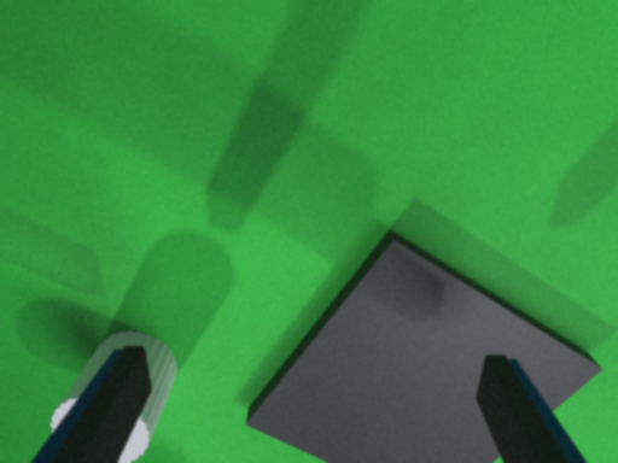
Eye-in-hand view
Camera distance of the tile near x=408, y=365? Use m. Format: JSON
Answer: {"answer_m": 0.13}
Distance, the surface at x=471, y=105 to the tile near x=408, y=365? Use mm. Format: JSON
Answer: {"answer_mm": 73}
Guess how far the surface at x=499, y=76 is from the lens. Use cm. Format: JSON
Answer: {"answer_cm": 10}
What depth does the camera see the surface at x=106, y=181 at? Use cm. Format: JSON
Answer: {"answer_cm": 11}
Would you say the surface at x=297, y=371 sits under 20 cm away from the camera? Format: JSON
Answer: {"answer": true}
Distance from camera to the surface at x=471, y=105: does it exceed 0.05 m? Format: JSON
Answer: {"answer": true}
